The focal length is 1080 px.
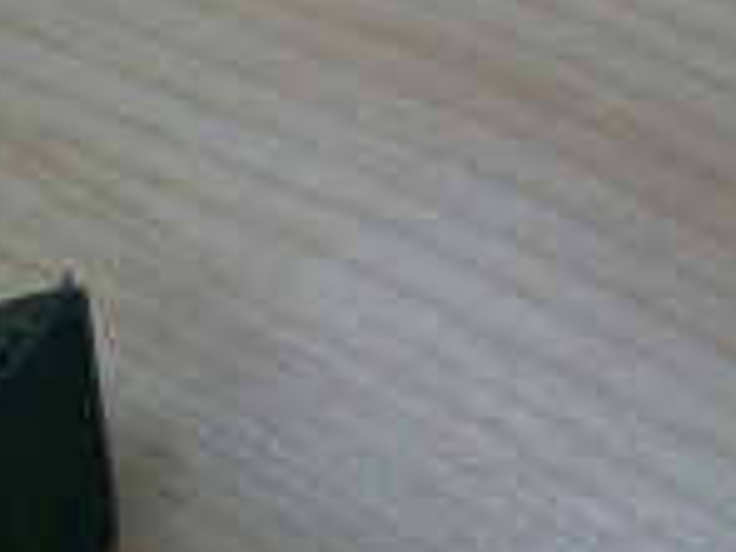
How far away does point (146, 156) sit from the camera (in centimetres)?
11.9

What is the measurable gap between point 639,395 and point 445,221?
27 millimetres

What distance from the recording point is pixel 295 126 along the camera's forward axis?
11.8 centimetres

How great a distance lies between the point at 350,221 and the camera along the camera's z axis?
0.112 meters

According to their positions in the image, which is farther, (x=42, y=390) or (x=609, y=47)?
(x=609, y=47)

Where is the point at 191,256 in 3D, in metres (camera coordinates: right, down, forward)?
(-0.017, -0.002, 0.113)

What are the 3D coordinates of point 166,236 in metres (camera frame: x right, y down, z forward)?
(-0.020, -0.004, 0.115)

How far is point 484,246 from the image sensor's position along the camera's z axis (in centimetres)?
10.9

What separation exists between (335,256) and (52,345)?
3.6 cm

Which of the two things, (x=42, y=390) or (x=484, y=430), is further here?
(x=484, y=430)

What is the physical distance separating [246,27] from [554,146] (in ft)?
0.125

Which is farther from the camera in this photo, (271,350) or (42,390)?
(271,350)

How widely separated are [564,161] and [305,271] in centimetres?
2.9

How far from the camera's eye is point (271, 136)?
11.8cm

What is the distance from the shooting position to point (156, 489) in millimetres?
103

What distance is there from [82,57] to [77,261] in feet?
0.084

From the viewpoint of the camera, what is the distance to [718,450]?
9.6 cm

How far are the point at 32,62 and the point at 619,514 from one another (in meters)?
0.081

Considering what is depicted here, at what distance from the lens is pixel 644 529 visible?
9.5cm

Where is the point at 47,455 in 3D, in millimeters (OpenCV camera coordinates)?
(-22, 12, 80)

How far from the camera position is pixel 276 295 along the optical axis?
11.0 cm
